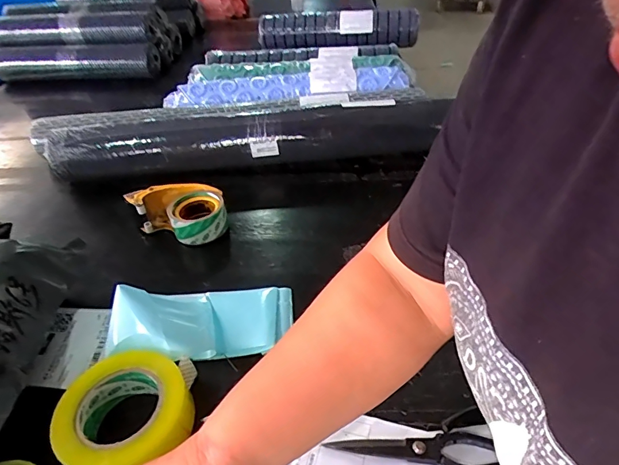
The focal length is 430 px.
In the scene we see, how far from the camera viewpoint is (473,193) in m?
0.249

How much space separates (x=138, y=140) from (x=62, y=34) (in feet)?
2.727

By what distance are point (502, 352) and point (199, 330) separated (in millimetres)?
349

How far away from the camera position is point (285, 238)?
0.650 m

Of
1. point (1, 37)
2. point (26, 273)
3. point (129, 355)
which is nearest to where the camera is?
point (129, 355)

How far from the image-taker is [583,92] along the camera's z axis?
0.188 metres

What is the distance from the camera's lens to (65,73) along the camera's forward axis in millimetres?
1281

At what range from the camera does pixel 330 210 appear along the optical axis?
0.688 meters

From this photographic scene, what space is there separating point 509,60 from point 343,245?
1.464ft

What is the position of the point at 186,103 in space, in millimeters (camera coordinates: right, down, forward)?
(-274, -287, 952)

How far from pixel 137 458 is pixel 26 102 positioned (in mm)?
1279

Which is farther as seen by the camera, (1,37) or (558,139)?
(1,37)

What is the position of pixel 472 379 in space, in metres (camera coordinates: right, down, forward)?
(0.101, 0.091, 0.266)

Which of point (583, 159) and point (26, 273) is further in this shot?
point (26, 273)

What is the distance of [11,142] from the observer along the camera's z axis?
0.963 meters

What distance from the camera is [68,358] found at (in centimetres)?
49.8

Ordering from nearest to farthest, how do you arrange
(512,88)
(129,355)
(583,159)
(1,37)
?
(583,159) < (512,88) < (129,355) < (1,37)

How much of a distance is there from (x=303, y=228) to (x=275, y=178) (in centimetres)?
18.0

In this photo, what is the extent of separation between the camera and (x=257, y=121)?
2.567ft

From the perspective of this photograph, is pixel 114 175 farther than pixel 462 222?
Yes

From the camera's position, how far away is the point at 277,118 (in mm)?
795

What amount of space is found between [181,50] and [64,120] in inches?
28.64

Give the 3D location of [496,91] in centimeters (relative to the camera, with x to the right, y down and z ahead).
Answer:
(9.8, -7.3, 22.3)
